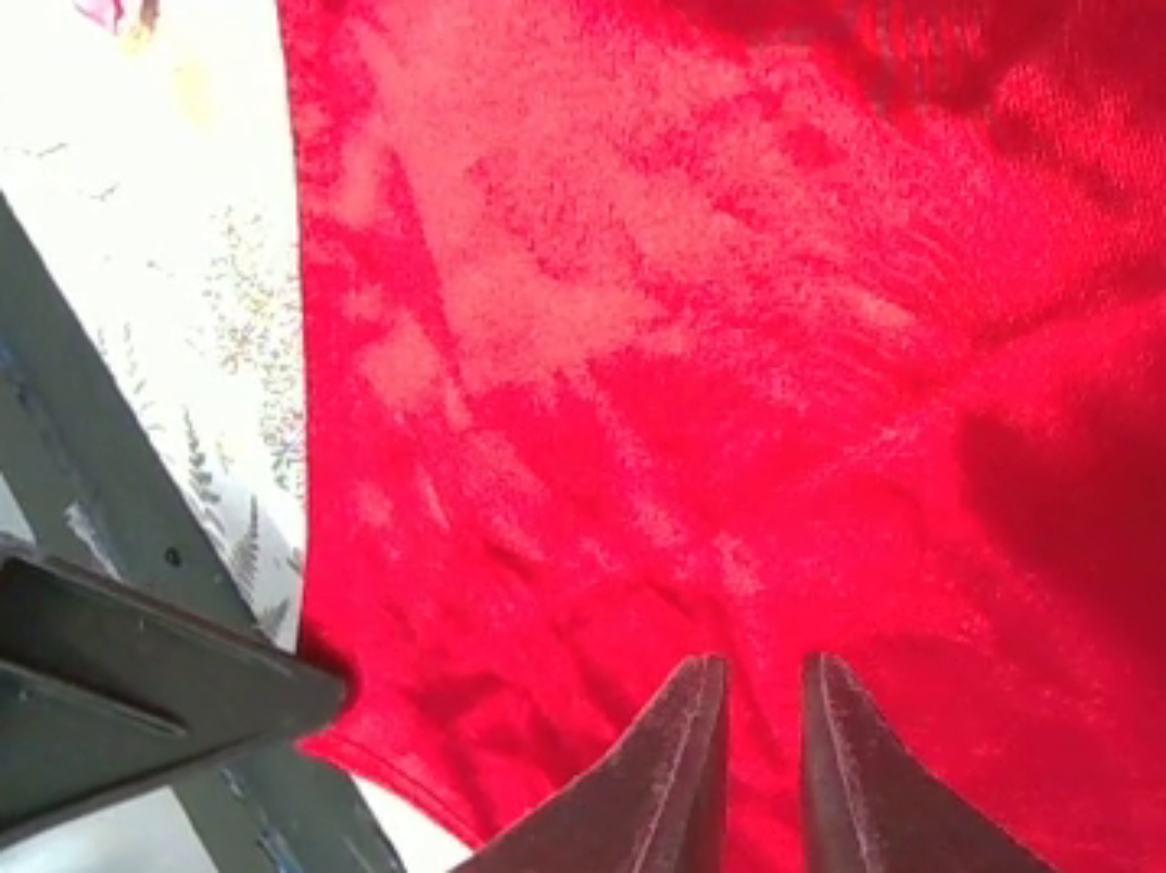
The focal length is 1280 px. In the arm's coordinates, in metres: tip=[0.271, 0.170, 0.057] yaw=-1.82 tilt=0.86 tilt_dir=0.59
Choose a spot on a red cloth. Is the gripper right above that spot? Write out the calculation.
Red cloth: pixel (1073, 229)
Going straight down, the gripper lands at: (957, 585)
Error right in the image ≈ 0.015 m
Error up in the image ≈ 0.050 m
Image right, in the arm's axes = (cos(yaw), sin(yaw)) = (cos(-1.82), sin(-1.82)) = (-0.247, -0.969)
Image up, in the arm's axes = (-sin(yaw), cos(yaw)) = (0.969, -0.247)
Move = error right × image right + error up × image up = 0.015 × (-0.247, -0.969) + 0.050 × (0.969, -0.247) = (0.045, -0.027) m
Goal = tip + move = (0.271, 0.170) + (0.045, -0.027) = (0.316, 0.143) m
Length of the move = √(0.045² + (-0.027)²) = 0.052 m
Lined up (within 0.02 m)? 0.052 ≥ 0.02, so no
